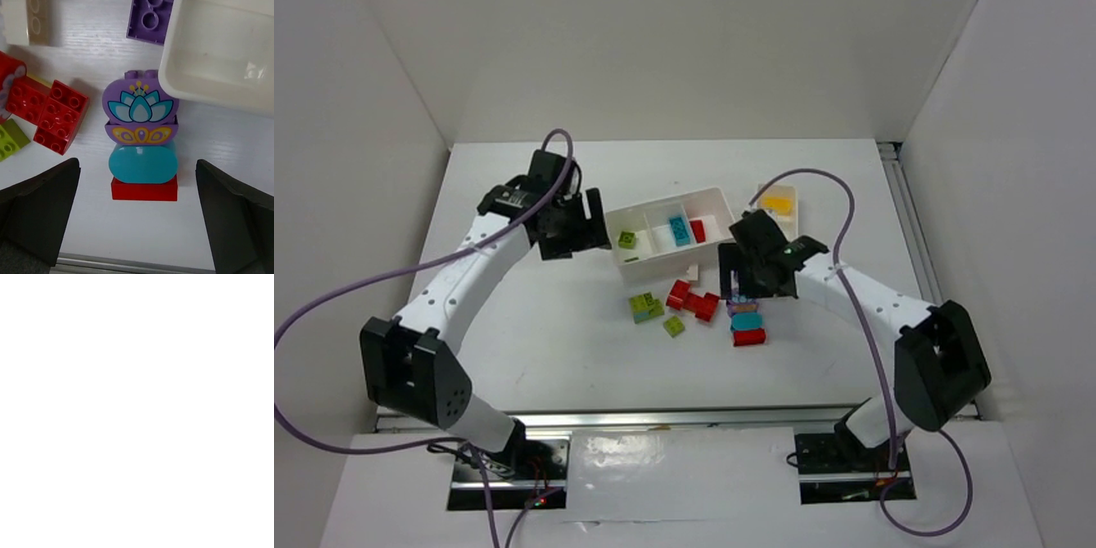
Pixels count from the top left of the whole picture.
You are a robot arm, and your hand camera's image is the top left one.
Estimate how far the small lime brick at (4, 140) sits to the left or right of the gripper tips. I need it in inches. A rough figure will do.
Left: 5 in
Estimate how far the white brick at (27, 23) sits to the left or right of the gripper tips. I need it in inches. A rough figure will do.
Left: 3 in
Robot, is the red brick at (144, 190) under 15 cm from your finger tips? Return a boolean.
True
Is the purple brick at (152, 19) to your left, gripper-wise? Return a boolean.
False
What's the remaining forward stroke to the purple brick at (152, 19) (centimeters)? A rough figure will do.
Approximately 10 cm
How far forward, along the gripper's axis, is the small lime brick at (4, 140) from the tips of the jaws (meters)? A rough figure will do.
Approximately 0.06 m
